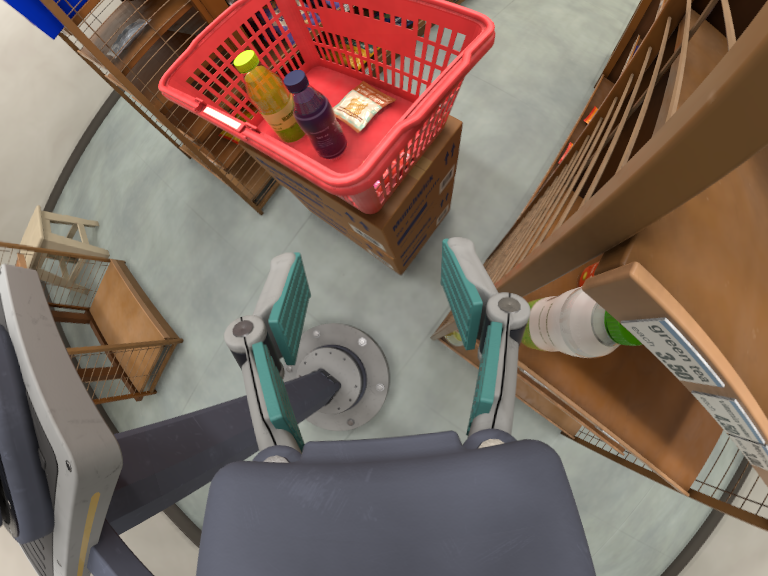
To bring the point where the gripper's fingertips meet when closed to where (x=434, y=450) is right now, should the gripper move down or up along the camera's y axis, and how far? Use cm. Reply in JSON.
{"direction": "down", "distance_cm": 3.4}

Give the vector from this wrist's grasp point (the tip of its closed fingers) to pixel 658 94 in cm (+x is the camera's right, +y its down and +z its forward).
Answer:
(28.0, -19.2, 6.3)

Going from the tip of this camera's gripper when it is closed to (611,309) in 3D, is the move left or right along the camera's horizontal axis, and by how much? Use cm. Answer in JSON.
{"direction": "right", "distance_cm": 9.0}

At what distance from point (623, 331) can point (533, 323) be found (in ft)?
0.515

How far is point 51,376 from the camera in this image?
0.298 feet

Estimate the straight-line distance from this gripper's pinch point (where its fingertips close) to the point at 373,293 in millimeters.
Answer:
937

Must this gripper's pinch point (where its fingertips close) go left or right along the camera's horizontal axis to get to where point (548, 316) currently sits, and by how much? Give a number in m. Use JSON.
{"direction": "right", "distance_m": 0.163}

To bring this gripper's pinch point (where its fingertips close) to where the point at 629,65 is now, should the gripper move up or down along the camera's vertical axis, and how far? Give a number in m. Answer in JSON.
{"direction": "up", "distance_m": 0.194}

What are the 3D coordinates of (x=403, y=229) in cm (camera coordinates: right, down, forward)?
(4.3, -12.8, 69.7)

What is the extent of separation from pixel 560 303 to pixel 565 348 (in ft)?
0.135

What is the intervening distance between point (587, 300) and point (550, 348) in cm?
10.9

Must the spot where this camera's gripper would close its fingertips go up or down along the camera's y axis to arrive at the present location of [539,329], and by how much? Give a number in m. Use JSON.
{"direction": "down", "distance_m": 0.046}

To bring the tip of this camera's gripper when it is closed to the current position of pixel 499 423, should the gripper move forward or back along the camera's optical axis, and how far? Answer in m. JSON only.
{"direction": "back", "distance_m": 0.061}

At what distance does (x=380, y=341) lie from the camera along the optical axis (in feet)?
3.443

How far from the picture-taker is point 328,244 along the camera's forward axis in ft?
3.663

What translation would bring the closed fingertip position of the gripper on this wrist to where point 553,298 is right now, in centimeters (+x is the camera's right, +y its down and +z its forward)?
(18.0, 1.3, 16.9)

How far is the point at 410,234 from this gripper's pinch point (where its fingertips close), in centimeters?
66.5

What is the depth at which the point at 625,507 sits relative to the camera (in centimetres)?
82.5

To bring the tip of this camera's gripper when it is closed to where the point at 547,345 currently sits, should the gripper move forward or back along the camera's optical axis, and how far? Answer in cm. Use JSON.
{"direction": "forward", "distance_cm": 17.7}

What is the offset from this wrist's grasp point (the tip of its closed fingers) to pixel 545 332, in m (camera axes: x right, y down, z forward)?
(0.165, 0.047, 0.157)
